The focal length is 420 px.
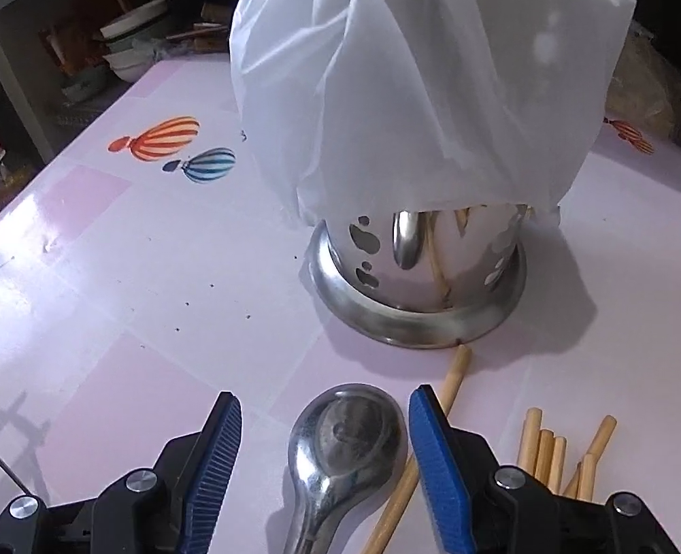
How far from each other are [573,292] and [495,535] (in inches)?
7.03

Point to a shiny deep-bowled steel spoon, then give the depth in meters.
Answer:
(349, 448), 0.150 meters

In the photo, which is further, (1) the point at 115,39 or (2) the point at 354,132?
(1) the point at 115,39

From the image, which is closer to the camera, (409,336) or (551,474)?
(551,474)

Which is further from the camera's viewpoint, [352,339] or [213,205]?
[213,205]

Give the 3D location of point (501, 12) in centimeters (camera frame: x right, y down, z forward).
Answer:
(3.9, -6.4, 8.0)

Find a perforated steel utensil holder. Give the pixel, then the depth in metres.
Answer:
(422, 284), 0.182 metres

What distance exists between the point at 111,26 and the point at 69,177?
0.528 meters

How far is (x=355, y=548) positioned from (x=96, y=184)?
1.076ft

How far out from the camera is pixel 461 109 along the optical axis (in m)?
0.097

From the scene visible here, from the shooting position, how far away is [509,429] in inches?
6.51

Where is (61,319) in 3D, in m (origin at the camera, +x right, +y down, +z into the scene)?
(-0.176, 0.025, 0.221)

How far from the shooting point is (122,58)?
2.083 ft

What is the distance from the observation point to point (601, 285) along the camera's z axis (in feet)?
0.681

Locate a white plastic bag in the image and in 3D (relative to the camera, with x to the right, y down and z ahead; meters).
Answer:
(429, 73), at (0.022, -0.049, 0.091)

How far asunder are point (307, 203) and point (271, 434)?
10.4 centimetres

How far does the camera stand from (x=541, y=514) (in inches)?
2.49

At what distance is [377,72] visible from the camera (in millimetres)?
91

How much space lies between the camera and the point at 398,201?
0.124m

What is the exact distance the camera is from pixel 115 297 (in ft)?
0.751
